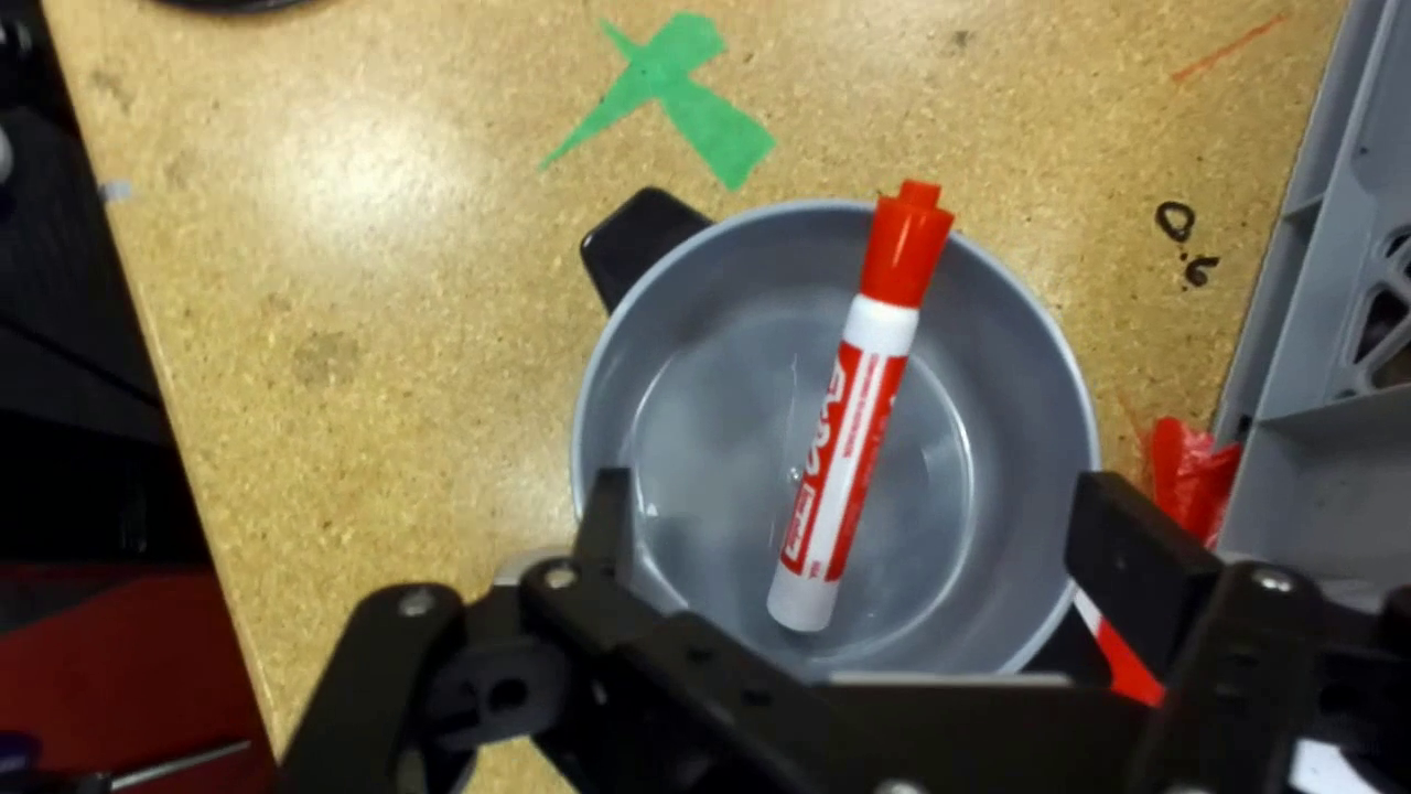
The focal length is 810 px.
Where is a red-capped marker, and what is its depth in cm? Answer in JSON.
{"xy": [860, 407], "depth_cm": 19.5}
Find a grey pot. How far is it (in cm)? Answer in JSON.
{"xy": [1031, 442], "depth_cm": 22.2}
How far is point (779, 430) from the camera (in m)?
0.242
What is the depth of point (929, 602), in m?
0.228
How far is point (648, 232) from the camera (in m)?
0.255
